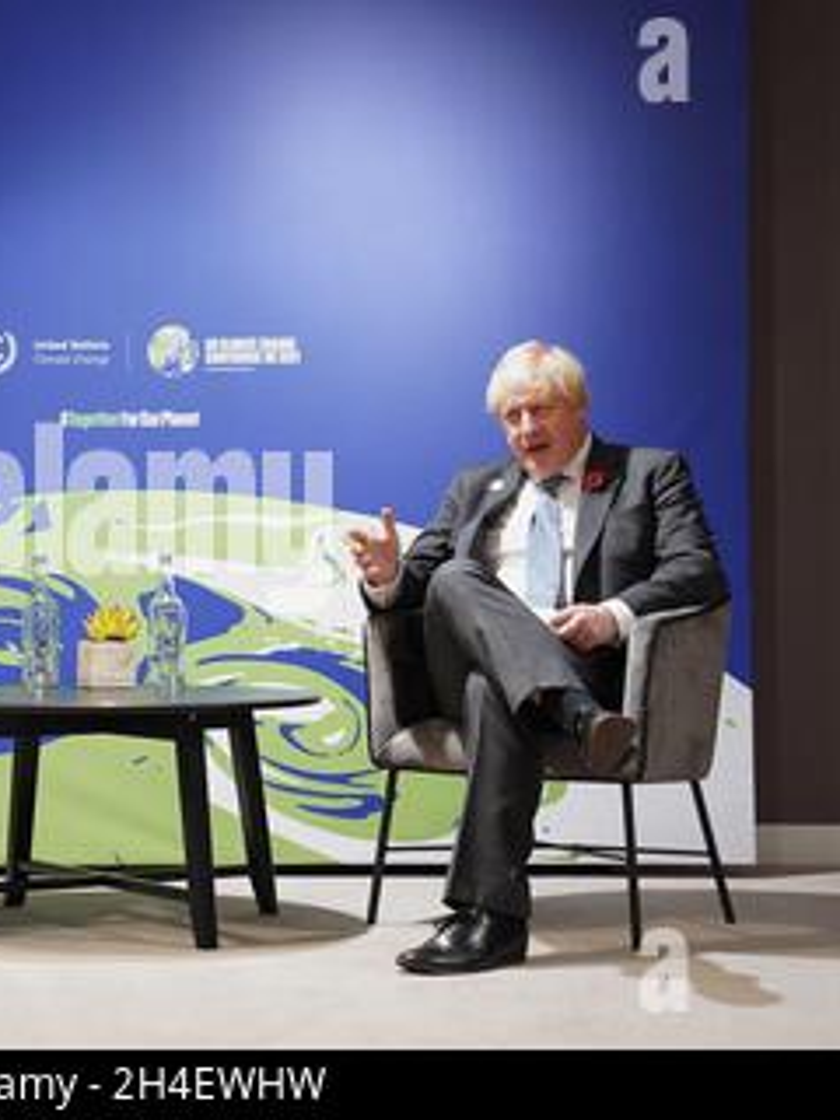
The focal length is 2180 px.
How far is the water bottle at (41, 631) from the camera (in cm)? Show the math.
Edges: (42, 554), (41, 691)
Actual size ≈ 30.6 cm
Size in pixels = √((42 − 41)² + (691 − 554)²) = 137 px
Depth = focal length × actual size ÷ size in pixels = 2180 × 30.6 ÷ 137 = 486.9 cm
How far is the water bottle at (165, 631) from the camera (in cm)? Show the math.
Edges: (167, 553), (166, 691)
Actual size ≈ 30.7 cm
Size in pixels = √((167 − 166)² + (691 − 553)²) = 138 px
Depth = focal length × actual size ÷ size in pixels = 2180 × 30.7 ÷ 138 = 485.0 cm
